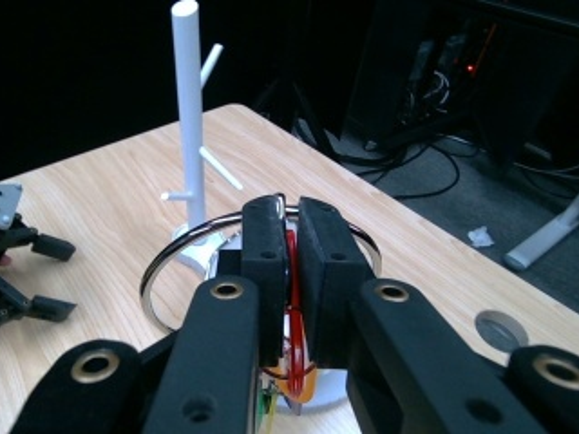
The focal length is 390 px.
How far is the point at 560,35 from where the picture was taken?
104.4 cm

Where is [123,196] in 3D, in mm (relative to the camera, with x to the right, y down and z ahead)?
(-220, -28, 506)

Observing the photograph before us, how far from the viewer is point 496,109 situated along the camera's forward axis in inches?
65.13

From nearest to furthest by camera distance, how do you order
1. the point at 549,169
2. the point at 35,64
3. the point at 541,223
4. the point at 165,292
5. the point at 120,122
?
the point at 165,292 → the point at 35,64 → the point at 120,122 → the point at 541,223 → the point at 549,169

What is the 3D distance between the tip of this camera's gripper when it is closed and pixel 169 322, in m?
0.305

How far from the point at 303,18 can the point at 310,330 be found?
1373mm

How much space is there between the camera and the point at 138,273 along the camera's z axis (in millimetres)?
417

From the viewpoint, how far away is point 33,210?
47.1 cm

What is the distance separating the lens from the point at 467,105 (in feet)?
6.370

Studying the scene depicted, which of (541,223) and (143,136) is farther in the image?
(541,223)

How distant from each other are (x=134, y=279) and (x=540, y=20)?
1179 millimetres

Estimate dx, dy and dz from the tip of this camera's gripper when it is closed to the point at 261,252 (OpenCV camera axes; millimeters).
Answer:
(-5, 1, -30)

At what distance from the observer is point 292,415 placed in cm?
32.8

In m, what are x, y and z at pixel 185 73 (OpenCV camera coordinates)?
(-0.083, -0.115, 0.308)

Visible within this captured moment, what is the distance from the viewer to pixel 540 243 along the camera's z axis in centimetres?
143.6

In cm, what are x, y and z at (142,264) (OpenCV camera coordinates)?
(-16.5, 5.4, 42.6)

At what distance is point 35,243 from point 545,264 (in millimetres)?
1552

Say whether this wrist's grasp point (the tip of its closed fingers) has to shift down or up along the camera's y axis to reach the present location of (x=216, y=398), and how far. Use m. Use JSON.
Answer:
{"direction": "down", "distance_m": 0.016}

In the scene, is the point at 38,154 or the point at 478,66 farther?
the point at 478,66

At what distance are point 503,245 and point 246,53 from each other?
3.763 feet

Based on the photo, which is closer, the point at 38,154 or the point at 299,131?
the point at 38,154

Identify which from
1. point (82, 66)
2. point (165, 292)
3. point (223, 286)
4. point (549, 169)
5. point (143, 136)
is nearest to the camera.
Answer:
point (223, 286)

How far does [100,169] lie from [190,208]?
0.751ft

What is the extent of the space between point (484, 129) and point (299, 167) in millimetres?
1443

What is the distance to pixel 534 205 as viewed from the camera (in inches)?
65.62

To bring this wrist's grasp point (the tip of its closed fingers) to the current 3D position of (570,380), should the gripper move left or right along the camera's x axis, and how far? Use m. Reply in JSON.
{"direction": "right", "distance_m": 0.040}

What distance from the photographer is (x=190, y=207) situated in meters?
0.401
